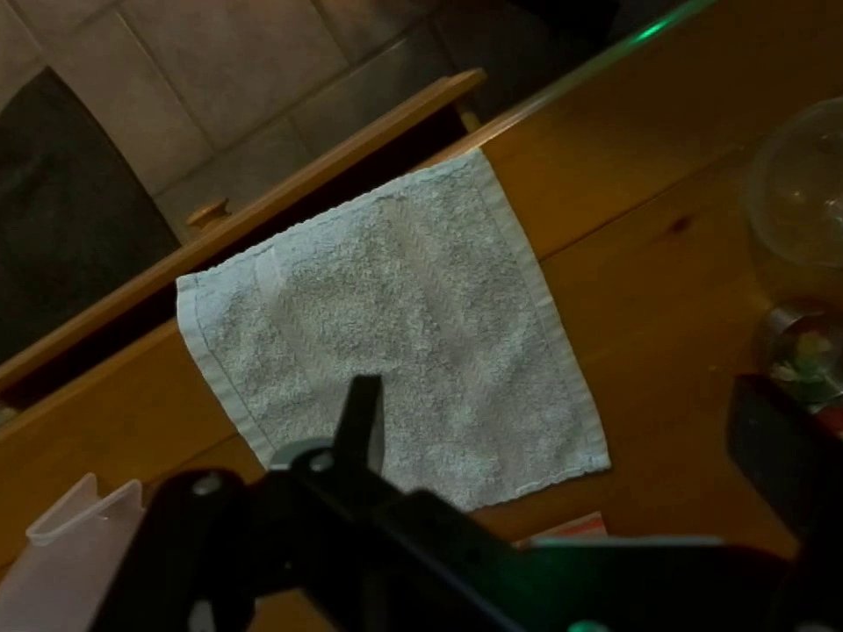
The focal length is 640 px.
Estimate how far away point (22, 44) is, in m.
1.205
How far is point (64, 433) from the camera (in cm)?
44.9
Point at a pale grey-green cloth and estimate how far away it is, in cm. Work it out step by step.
Location: (416, 307)
Opposite edges: (237, 429), (553, 303)
Apparent span = sqrt((553 - 237)**2 + (429 - 303)**2) = 340 px
Actual span ~ 23.2 cm
Depth = focal length * actual span / apparent span = 640 * 23.2 / 340 = 43.7 cm
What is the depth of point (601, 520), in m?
0.451
